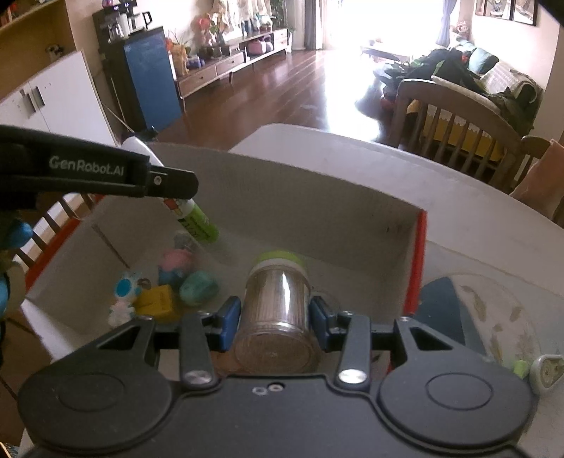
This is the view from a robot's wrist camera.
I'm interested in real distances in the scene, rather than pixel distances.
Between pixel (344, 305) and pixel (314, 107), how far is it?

2.23 metres

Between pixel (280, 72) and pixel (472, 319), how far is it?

3.28 metres

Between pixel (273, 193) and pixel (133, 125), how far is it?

2.09 metres

